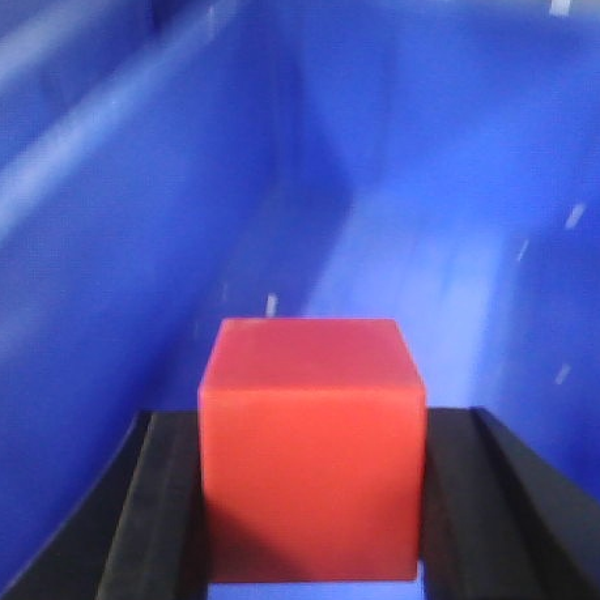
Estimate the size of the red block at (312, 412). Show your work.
True size: about 4.5 cm
Edges: (312, 319), (312, 581)
Apparent size = 581 - 319 = 262 px
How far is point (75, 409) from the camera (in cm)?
32.4
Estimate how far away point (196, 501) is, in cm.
9.3
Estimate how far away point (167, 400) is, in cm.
38.9
